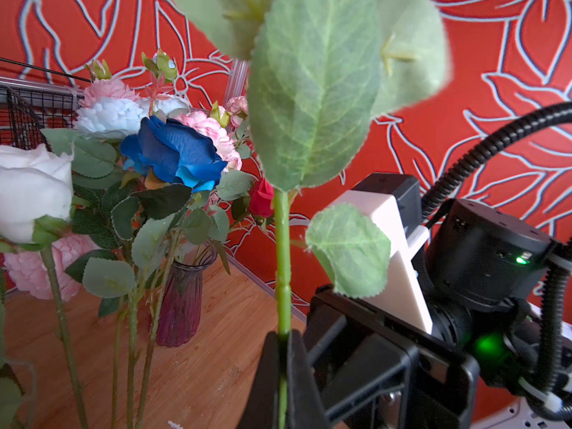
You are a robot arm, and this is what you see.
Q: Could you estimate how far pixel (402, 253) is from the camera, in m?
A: About 0.125 metres
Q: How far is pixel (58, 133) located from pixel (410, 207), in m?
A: About 0.256 metres
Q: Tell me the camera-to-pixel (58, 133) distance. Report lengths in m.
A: About 0.182 metres
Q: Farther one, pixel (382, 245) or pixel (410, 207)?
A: Pixel (410, 207)
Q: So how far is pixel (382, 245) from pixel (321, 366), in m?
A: About 0.089 metres
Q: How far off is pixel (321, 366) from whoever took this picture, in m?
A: About 0.147 metres
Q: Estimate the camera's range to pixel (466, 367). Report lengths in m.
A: About 0.119 metres
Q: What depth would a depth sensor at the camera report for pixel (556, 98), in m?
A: About 0.435 metres
